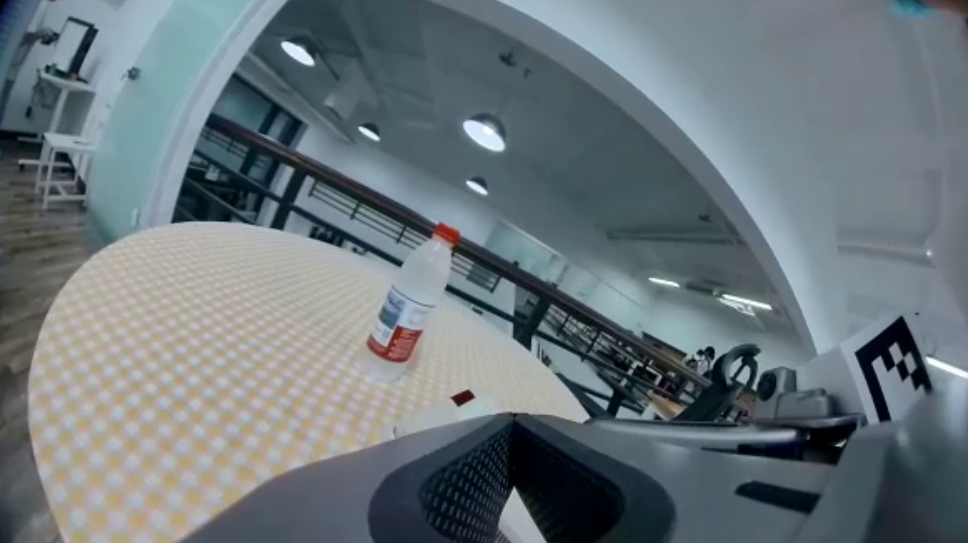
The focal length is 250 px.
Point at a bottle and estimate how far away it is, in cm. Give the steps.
Location: (407, 307)
Edge pixels: (394, 282), (439, 304)
Size in pixels = sqrt((439 - 394)^2 + (304 - 282)^2) = 50 px
Physical size ≈ 6.2 cm
Distance from the camera = focal length * physical size / size in pixels = 250 * 6.2 / 50 = 31.0 cm
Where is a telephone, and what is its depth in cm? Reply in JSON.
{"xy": [424, 422], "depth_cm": 17.8}
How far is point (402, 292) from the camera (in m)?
0.291
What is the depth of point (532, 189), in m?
5.225
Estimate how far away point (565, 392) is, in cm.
64.9
